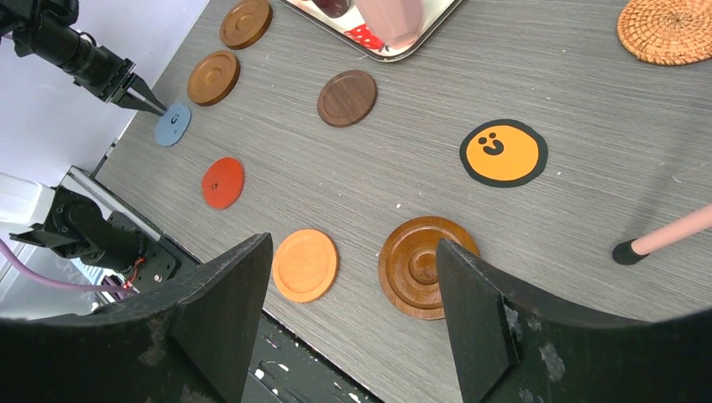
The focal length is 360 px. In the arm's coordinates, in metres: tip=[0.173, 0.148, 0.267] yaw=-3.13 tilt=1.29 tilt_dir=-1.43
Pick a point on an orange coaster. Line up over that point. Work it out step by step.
Orange coaster: at (305, 264)
Where the gripper would land: (453, 306)
Offset right in the image ≈ -0.172 m
Offset up in the image ≈ 0.056 m
Image right, in the arm's axes = (cos(yaw), sin(yaw)) = (cos(-3.13), sin(-3.13)) = (-1.000, -0.012)
Image up, in the arm's axes = (-sin(yaw), cos(yaw)) = (0.012, -1.000)
Move = offset right · image right + offset up · image up = -0.172 · (-1.000, -0.012) + 0.056 · (0.012, -1.000) = (0.173, -0.054) m
New position = tip + move = (0.173, 0.148) + (0.173, -0.054) = (0.346, 0.094) m
Distance to move = √(0.173² + (-0.054)²) = 0.181 m
Lined up before the move (within 0.02 m)? 0.181 ≥ 0.02, so no
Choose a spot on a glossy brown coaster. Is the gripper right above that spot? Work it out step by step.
Glossy brown coaster: at (406, 258)
Where the gripper would land: (453, 306)
Offset right in the image ≈ -0.044 m
Offset up in the image ≈ 0.052 m
Image right, in the arm's axes = (cos(yaw), sin(yaw)) = (cos(-3.13), sin(-3.13)) = (-1.000, -0.012)
Image up, in the arm's axes = (-sin(yaw), cos(yaw)) = (0.012, -1.000)
Move = offset right · image right + offset up · image up = -0.044 · (-1.000, -0.012) + 0.052 · (0.012, -1.000) = (0.045, -0.051) m
New position = tip + move = (0.173, 0.148) + (0.045, -0.051) = (0.218, 0.097) m
Distance to move = √(0.045² + (-0.051)²) = 0.068 m
Lined up (within 0.02 m)? 0.068 ≥ 0.02, so no
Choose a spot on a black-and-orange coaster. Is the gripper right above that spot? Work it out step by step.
Black-and-orange coaster: at (503, 149)
Where the gripper would land: (453, 306)
Offset right in the image ≈ 0.071 m
Offset up in the image ≈ 0.166 m
Image right, in the arm's axes = (cos(yaw), sin(yaw)) = (cos(-3.13), sin(-3.13)) = (-1.000, -0.012)
Image up, in the arm's axes = (-sin(yaw), cos(yaw)) = (0.012, -1.000)
Move = offset right · image right + offset up · image up = 0.071 · (-1.000, -0.012) + 0.166 · (0.012, -1.000) = (-0.069, -0.167) m
New position = tip + move = (0.173, 0.148) + (-0.069, -0.167) = (0.104, -0.019) m
Distance to move = √((-0.069)² + (-0.167)²) = 0.181 m
Lined up (within 0.02 m)? 0.181 ≥ 0.02, so no
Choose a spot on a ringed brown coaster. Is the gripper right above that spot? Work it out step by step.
Ringed brown coaster: at (663, 25)
Where the gripper would land: (453, 306)
Offset right in the image ≈ 0.243 m
Offset up in the image ≈ 0.273 m
Image right, in the arm's axes = (cos(yaw), sin(yaw)) = (cos(-3.13), sin(-3.13)) = (-1.000, -0.012)
Image up, in the arm's axes = (-sin(yaw), cos(yaw)) = (0.012, -1.000)
Move = offset right · image right + offset up · image up = 0.243 · (-1.000, -0.012) + 0.273 · (0.012, -1.000) = (-0.240, -0.276) m
New position = tip + move = (0.173, 0.148) + (-0.240, -0.276) = (-0.067, -0.128) m
Distance to move = √((-0.240)² + (-0.276)²) = 0.366 m
Lined up (within 0.02 m)? 0.366 ≥ 0.02, so no
